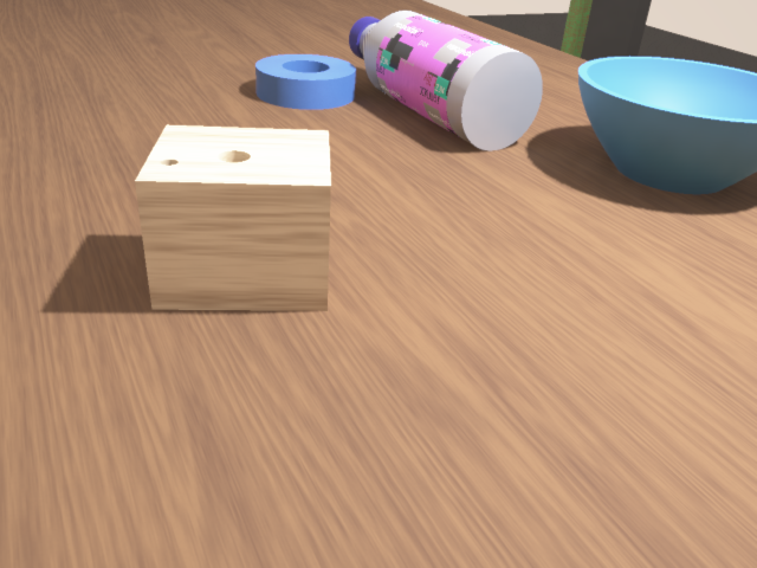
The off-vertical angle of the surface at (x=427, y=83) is 6 degrees.
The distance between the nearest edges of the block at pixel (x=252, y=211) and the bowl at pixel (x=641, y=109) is 154 mm.
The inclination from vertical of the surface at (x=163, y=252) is 0 degrees.
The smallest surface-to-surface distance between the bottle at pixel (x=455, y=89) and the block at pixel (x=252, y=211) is 129 mm.
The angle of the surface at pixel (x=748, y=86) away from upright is 18 degrees.
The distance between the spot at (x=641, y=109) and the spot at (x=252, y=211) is 203 mm.
